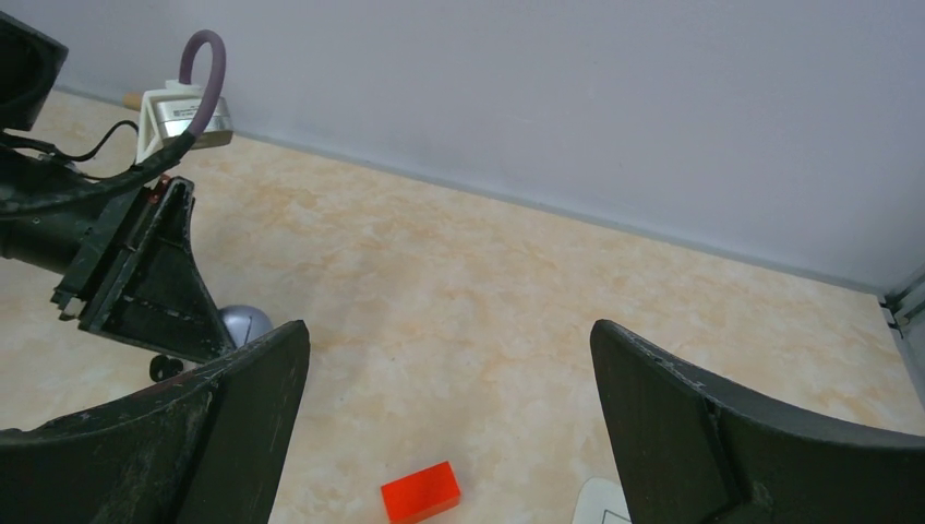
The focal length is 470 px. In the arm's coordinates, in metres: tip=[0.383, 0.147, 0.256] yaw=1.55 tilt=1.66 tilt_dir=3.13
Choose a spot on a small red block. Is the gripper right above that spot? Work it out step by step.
Small red block: pixel (419, 496)
Where the gripper would land: below the picture
Error right in the picture ≈ -0.007 m
Error up in the picture ≈ 0.025 m
Picture right, in the arm's axes = (cos(yaw), sin(yaw)) = (cos(1.55), sin(1.55)) = (0.021, 1.000)
Picture up, in the arm's axes = (-sin(yaw), cos(yaw)) = (-1.000, 0.021)
Move = error right · picture right + error up · picture up = -0.007 · (0.021, 1.000) + 0.025 · (-1.000, 0.021) = (-0.025, -0.006) m
Goal = tip + move = (0.383, 0.147) + (-0.025, -0.006) = (0.358, 0.141) m
Length of the move = √((-0.025)² + (-0.006)²) = 0.026 m
Lined up (within 0.02 m)? 0.026 ≥ 0.02, so no
